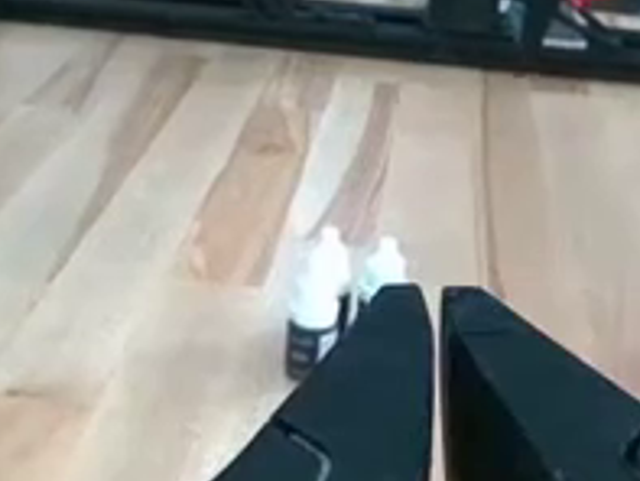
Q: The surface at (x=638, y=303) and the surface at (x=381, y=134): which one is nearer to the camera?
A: surface at (x=638, y=303)
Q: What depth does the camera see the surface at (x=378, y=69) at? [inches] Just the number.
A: 28.6
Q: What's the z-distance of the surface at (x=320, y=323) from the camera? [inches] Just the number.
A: 15.2
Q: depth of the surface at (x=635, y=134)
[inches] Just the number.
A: 25.4
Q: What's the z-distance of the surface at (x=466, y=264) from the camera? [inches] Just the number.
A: 19.0
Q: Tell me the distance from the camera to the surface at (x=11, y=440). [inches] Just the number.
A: 14.1
